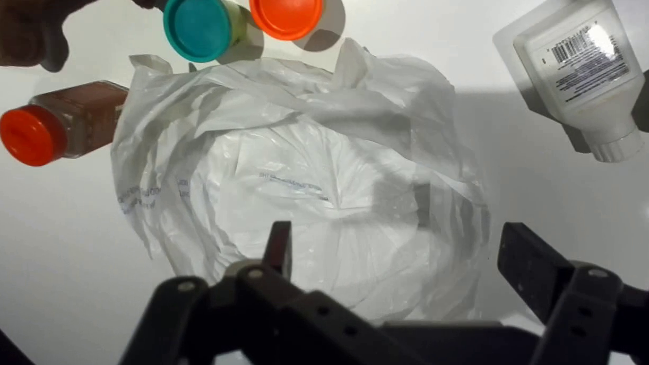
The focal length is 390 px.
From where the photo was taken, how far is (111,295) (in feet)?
1.627

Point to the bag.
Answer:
[353,106]

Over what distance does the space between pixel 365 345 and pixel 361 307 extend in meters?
0.342

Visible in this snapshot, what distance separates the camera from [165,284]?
108 millimetres

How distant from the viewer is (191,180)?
0.401 meters

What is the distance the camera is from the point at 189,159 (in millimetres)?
387

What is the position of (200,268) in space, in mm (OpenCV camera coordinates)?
(-142, 99, 446)

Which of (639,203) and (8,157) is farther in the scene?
(8,157)

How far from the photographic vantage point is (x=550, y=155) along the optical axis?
1.069 feet

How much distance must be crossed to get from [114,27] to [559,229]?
439mm

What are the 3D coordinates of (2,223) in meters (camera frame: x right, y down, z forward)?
(-0.399, 0.050, 0.482)

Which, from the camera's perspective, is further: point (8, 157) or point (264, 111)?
point (8, 157)

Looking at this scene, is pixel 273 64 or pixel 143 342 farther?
pixel 273 64

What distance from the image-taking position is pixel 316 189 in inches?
14.54

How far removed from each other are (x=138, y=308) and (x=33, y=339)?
0.211 metres

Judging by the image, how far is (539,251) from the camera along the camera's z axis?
13.2cm

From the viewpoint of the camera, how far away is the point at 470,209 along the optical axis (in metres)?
0.354

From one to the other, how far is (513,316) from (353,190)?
211 mm
